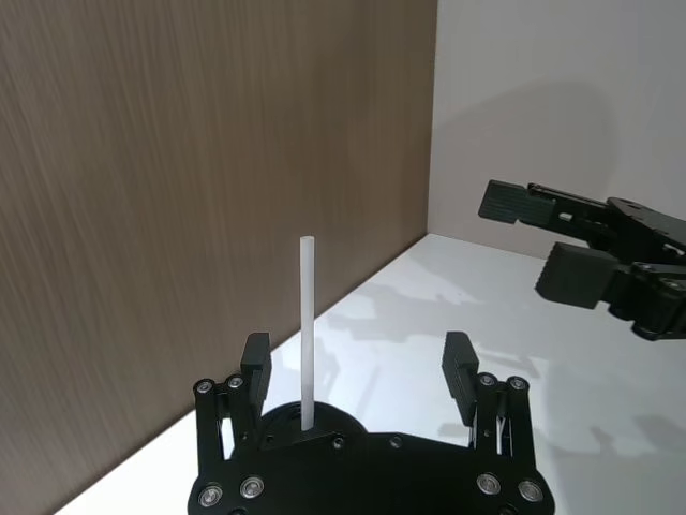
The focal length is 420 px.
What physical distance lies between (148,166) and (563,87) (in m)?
0.537

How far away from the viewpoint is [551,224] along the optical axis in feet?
0.685

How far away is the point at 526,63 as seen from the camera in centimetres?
57.9

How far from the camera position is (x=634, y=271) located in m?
0.132

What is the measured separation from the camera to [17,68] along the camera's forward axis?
24.0 cm

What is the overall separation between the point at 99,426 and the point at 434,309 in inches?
15.53

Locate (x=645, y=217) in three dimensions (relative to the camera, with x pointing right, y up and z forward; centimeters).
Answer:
(13.5, 1.9, 18.5)

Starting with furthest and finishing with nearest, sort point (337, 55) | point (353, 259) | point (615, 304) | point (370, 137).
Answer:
point (353, 259)
point (370, 137)
point (337, 55)
point (615, 304)

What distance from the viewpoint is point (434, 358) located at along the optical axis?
1.530ft

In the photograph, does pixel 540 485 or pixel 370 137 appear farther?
pixel 370 137

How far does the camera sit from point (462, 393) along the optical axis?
14.8cm

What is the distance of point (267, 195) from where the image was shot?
42.9 cm

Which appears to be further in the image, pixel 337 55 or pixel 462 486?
pixel 337 55

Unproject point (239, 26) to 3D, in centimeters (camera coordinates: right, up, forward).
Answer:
(-8.6, 19.5, 35.1)

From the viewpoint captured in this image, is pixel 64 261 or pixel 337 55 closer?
pixel 64 261

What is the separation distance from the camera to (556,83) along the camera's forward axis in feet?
1.869

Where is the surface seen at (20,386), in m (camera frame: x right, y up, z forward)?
(-0.218, -0.086, 0.284)

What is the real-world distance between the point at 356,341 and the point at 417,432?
0.470 ft

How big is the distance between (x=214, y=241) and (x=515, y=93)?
48.0 centimetres

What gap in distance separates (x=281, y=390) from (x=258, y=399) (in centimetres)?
27.6

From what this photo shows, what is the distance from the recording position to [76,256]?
0.292 metres

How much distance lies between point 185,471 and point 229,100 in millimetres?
318

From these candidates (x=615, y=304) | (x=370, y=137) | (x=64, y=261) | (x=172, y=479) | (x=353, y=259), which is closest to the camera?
(x=615, y=304)
